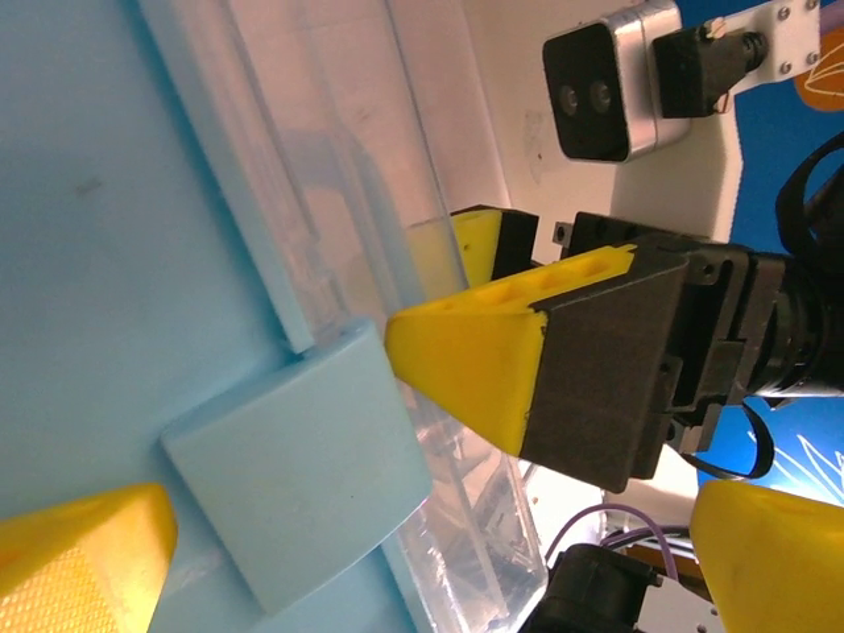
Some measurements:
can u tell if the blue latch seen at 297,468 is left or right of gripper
left
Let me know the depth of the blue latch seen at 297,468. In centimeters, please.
11.3
